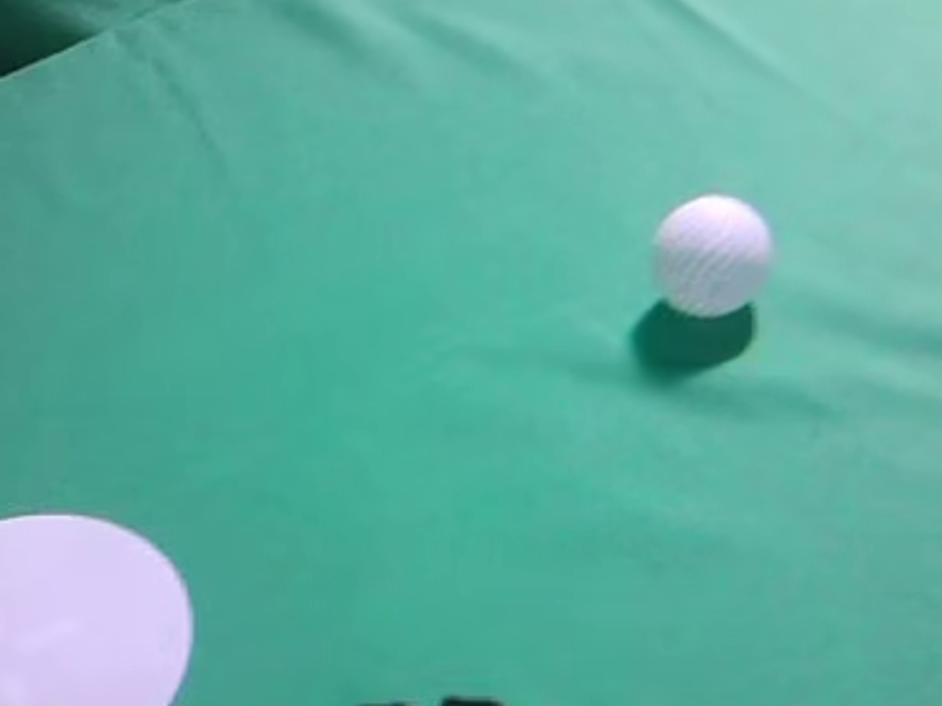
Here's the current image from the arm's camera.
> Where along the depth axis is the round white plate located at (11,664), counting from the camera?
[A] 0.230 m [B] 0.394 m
B
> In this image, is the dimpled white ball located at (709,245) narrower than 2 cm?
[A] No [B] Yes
A
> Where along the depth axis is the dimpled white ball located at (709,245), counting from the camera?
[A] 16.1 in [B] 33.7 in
A
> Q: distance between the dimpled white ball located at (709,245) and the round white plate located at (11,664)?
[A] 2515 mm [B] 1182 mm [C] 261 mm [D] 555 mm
C
